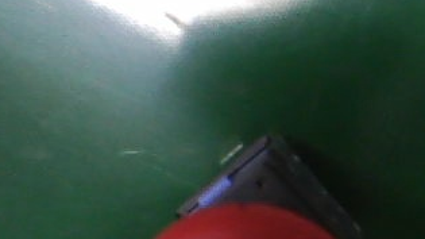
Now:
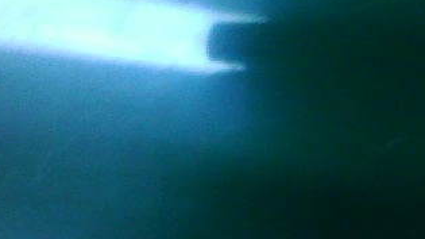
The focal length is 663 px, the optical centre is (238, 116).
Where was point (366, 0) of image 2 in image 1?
out of view
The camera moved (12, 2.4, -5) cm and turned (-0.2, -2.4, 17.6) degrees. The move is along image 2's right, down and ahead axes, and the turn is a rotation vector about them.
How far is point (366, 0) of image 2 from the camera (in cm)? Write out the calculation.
Match in image 1: out of view, so can't triangulate
Estimated depth ≈ 21.5 cm
